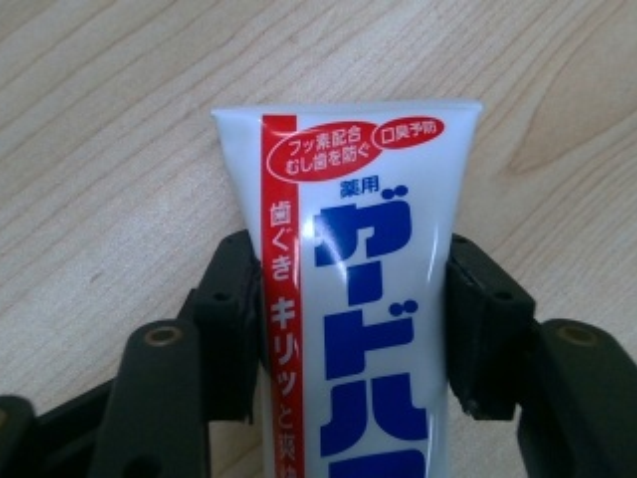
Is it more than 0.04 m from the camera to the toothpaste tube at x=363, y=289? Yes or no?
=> Yes.
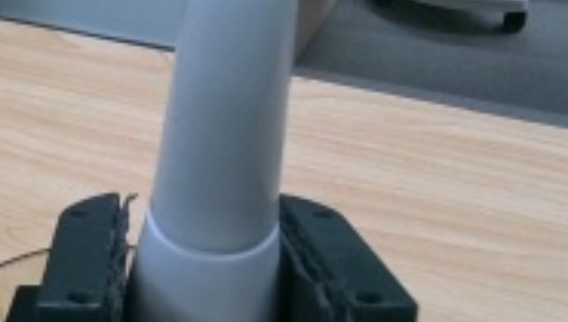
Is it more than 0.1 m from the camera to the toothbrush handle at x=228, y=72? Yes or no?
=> No.
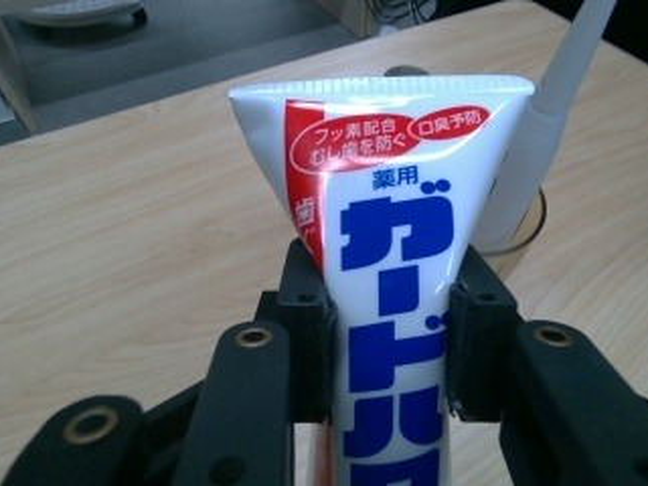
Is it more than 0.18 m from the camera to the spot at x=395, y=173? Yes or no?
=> No.
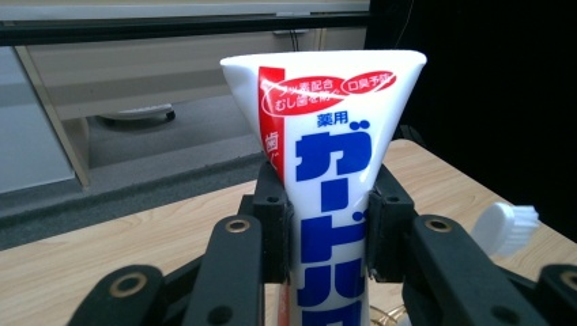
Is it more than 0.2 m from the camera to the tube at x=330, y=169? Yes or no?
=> No.
